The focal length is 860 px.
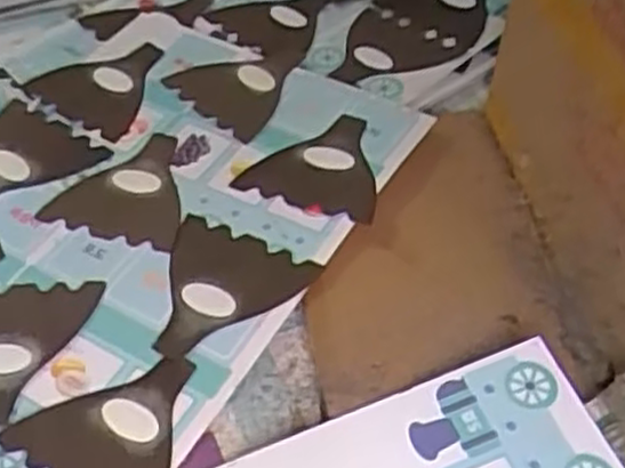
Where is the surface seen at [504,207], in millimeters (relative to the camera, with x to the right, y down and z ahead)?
(181, -25, 815)

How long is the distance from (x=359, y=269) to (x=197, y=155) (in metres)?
0.226

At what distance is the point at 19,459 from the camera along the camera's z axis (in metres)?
0.652

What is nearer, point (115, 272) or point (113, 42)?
point (115, 272)

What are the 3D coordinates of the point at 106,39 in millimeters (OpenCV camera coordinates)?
(-253, -240, 1061)

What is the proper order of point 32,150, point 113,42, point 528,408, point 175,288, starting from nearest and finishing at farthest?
point 528,408
point 175,288
point 32,150
point 113,42

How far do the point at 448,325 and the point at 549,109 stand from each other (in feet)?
0.725

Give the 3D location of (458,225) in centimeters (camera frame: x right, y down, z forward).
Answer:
(13.6, -0.8, 80.5)

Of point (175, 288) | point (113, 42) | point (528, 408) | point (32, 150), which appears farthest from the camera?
point (113, 42)

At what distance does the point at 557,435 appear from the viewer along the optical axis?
644 mm

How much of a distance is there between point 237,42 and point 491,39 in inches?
11.32

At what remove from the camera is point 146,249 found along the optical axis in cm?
79.8

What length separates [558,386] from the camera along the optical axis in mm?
663

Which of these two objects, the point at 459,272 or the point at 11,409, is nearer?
the point at 11,409

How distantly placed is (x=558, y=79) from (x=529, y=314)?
209 millimetres

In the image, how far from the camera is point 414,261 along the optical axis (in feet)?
2.549

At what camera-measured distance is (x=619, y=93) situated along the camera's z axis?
0.661m

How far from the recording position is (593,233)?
709 millimetres

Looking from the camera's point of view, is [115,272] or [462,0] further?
[462,0]

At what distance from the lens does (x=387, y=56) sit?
949 millimetres

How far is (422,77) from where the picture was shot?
931 mm

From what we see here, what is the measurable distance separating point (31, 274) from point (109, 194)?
11.2cm

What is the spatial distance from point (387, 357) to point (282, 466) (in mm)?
125
